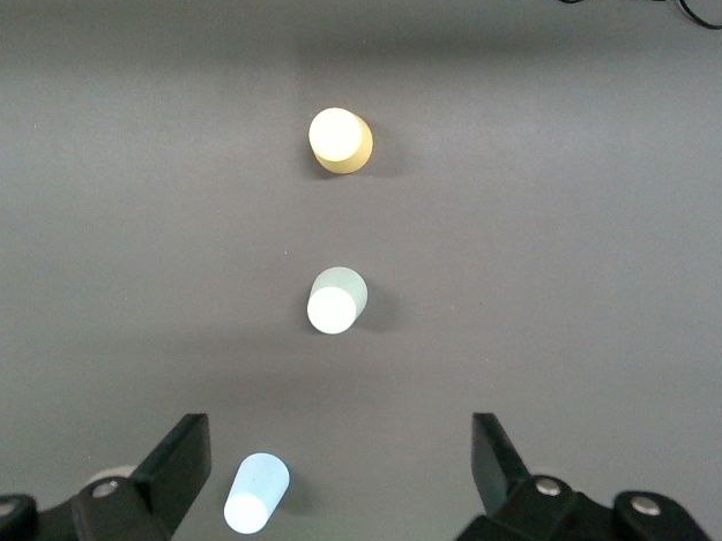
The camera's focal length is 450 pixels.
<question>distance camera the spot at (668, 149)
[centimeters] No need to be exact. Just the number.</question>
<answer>54</answer>
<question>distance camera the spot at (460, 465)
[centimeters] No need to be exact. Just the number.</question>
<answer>63</answer>
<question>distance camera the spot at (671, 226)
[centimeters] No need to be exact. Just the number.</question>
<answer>56</answer>
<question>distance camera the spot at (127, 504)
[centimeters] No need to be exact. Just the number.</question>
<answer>10</answer>
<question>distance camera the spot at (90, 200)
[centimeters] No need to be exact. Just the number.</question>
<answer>60</answer>
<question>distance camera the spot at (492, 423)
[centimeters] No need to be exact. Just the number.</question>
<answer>14</answer>
